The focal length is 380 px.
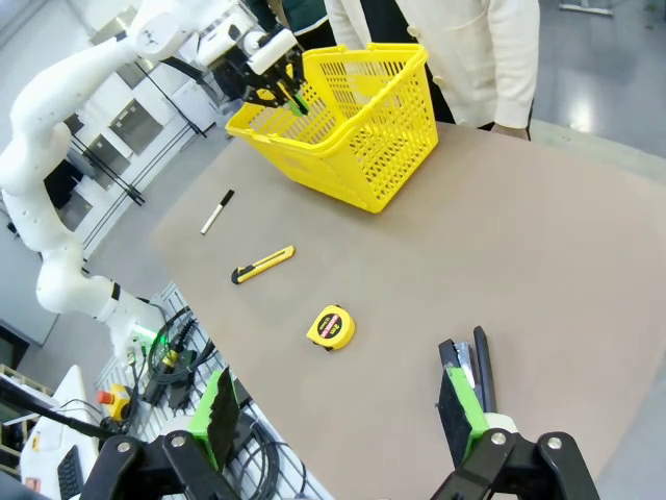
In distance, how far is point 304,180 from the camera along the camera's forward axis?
2.351ft

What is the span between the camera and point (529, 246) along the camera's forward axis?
455 millimetres

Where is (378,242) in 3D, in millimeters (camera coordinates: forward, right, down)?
(593, 71, -26)

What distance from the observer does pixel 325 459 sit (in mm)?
433

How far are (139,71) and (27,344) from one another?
152.28 inches

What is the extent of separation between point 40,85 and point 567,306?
0.864 meters

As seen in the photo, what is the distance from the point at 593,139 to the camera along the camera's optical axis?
1.470 meters

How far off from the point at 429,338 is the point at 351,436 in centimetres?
15.9

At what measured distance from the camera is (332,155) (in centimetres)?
49.0

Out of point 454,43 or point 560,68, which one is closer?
point 454,43

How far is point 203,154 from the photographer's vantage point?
3774mm

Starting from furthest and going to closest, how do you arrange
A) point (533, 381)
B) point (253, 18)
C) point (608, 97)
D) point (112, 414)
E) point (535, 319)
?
1. point (608, 97)
2. point (112, 414)
3. point (253, 18)
4. point (535, 319)
5. point (533, 381)

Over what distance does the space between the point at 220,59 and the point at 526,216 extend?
1.652ft

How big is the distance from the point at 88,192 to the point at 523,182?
4.646m

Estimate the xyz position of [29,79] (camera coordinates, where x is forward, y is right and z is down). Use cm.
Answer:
(269.1, -318.7, -188.0)

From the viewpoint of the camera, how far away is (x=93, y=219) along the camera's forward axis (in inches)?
155.94

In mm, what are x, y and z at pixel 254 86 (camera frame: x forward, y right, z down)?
(568, -129, -282)

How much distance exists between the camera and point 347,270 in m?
0.593

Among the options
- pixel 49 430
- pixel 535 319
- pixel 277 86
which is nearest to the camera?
pixel 535 319

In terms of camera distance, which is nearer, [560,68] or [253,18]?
[253,18]

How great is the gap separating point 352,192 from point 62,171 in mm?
4331

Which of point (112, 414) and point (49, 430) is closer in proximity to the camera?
point (112, 414)

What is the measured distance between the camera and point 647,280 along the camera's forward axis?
1.115 feet
